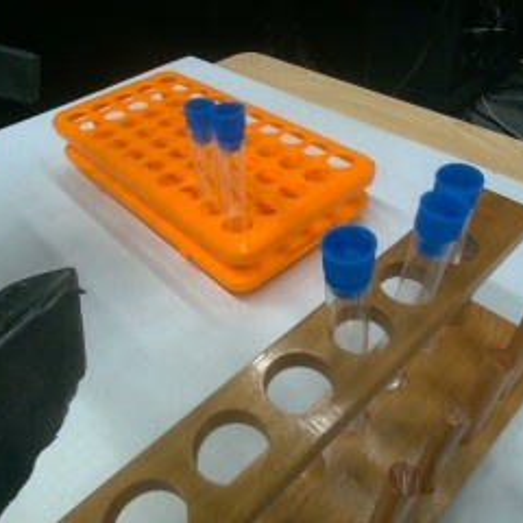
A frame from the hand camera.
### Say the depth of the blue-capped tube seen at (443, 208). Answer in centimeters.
16cm

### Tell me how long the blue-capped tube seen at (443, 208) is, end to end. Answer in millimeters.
42mm

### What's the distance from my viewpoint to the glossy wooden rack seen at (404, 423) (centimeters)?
21cm

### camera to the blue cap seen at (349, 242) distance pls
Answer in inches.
6in

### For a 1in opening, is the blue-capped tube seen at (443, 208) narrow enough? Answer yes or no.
yes

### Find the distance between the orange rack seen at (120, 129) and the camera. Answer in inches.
14in

